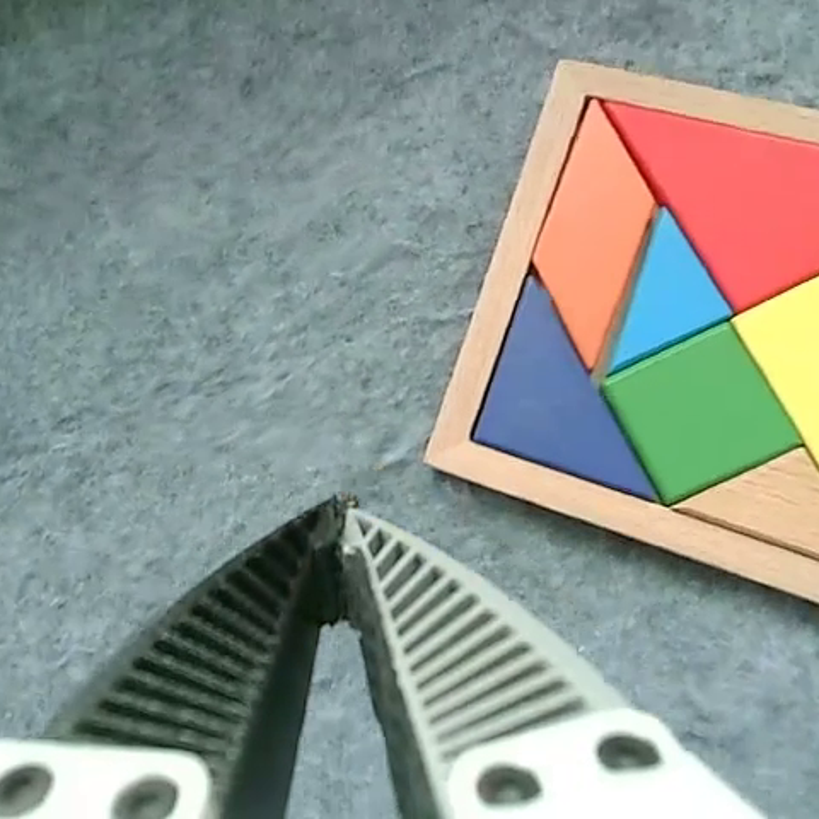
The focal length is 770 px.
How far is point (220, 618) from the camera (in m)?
0.100
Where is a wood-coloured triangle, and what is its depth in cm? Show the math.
Pixel: (775, 507)
Opposite edges: (775, 543), (806, 453)
Span in the image = √((806 − 775)² + (543 − 453)²) = 95 px
Real span ≈ 2.3 cm
Distance from the camera = focal length × real span / span in the image = 770 × 2.3 / 95 = 18.6 cm
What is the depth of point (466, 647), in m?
0.094
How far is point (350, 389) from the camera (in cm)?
22.2
